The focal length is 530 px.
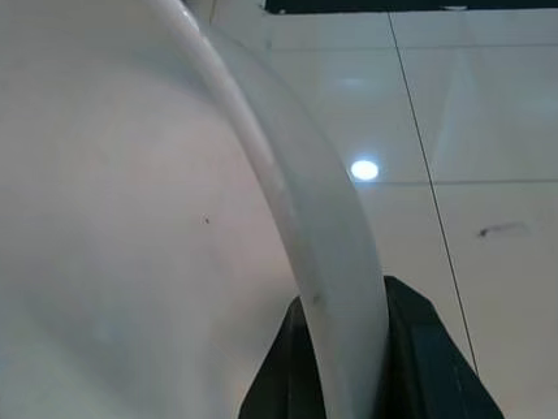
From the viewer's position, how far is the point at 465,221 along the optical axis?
1.01 metres

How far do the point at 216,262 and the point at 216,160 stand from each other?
0.03m

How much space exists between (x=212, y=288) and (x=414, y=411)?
8.7cm

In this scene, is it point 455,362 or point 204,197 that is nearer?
point 455,362

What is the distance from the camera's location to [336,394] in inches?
2.45

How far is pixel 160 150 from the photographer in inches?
5.41

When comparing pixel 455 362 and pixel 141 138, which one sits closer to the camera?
pixel 455 362

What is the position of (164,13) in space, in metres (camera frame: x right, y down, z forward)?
(-0.013, -0.023, 0.062)

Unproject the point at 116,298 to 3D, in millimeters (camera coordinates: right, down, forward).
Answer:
(-49, 27, 159)

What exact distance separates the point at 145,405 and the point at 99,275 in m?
0.04

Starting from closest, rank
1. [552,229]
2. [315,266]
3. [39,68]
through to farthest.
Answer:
[315,266], [39,68], [552,229]

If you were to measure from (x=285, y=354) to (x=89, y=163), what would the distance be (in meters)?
0.09

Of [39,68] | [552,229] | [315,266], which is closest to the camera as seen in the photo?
[315,266]

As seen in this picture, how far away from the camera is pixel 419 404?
65 mm

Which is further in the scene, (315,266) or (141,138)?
(141,138)

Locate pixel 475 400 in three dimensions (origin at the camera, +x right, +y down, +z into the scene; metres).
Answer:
(0.026, 0.025, 0.067)

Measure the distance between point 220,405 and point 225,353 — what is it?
0.053ft

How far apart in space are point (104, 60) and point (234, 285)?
2.49 inches

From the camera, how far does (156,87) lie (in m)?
0.13

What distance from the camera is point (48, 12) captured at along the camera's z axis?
0.11 meters

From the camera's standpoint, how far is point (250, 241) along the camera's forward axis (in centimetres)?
12.7

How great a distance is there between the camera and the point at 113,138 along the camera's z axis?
0.462 ft

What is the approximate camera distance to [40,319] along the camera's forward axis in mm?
161
